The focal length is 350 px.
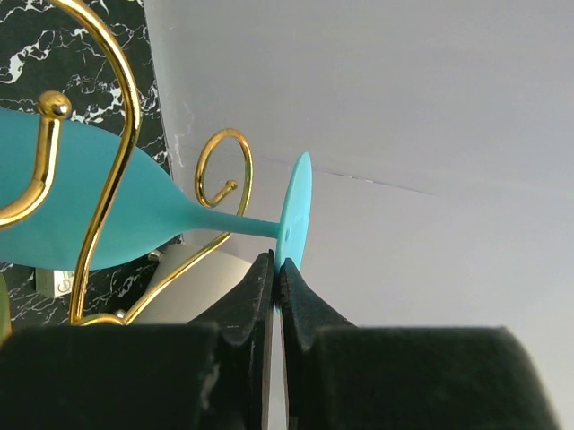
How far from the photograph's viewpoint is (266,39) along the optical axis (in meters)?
0.535

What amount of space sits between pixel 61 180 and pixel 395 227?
58.5 cm

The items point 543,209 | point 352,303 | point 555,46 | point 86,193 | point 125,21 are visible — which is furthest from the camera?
point 352,303

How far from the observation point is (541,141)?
1.616ft

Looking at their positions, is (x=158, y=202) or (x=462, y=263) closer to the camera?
(x=158, y=202)

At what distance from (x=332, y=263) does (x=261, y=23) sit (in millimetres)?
464

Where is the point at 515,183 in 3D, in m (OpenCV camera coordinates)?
(0.362, -0.053, 0.536)

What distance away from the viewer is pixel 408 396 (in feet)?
0.097

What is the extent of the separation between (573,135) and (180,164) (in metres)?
0.646

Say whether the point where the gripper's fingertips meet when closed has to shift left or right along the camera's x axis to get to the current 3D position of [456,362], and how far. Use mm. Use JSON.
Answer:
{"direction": "right", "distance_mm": 18}

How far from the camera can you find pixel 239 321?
79 millimetres

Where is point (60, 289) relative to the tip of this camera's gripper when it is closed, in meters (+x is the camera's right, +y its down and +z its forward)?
(-0.284, 0.075, 0.302)

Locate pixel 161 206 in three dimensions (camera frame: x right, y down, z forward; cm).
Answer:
(-5.4, -0.5, 16.1)

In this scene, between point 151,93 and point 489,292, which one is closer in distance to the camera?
point 151,93

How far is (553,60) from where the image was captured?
0.440m

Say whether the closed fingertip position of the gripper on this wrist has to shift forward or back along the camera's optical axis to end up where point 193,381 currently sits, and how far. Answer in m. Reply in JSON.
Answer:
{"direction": "back", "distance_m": 0.116}

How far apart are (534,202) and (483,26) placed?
278 mm

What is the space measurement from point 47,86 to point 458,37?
1.713ft

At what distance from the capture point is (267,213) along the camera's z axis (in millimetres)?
719

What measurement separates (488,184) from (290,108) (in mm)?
340

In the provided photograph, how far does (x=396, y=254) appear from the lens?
67.6cm

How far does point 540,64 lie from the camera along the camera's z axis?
1.464ft

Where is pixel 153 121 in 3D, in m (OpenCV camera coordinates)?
(-0.222, -0.168, 0.613)

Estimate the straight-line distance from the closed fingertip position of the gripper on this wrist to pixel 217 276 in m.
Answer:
0.463

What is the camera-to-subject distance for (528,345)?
69.2cm

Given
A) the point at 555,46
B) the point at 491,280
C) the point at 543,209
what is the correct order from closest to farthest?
the point at 555,46, the point at 543,209, the point at 491,280

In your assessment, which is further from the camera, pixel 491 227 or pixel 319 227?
pixel 319 227
